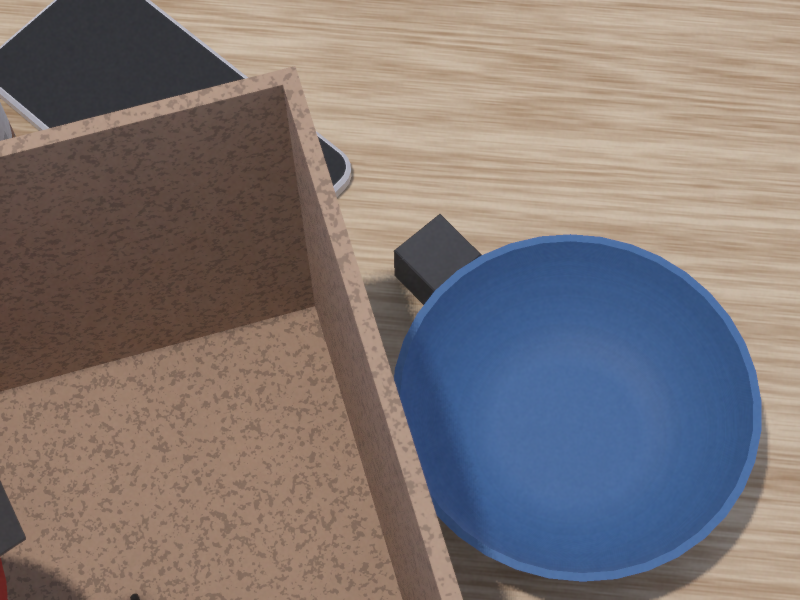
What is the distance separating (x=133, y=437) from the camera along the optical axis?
2.014ft

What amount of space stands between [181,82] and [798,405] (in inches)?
11.30

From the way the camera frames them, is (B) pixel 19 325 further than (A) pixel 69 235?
Yes

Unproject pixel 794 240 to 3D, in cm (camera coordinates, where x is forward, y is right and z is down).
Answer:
(64.9, 16.1, -2.4)

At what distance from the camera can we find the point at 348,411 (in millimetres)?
604

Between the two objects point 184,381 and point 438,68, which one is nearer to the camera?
point 184,381

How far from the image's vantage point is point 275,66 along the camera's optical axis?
2.249 ft

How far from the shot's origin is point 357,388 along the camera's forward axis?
1.705ft

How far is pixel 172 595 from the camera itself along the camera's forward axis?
0.588 metres

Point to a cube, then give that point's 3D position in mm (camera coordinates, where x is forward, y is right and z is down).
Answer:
(432, 257), at (620, 13, -17)

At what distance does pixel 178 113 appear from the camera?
1.578ft

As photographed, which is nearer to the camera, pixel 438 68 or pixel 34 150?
pixel 34 150

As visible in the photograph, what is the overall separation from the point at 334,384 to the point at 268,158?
13.0 cm

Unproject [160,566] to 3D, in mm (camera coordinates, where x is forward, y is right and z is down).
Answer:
(593, -90, 100)

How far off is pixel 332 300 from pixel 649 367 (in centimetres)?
15.5

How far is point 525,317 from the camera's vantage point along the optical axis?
0.623m

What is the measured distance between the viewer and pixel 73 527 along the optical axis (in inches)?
23.60

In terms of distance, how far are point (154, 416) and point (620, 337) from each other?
0.185 meters
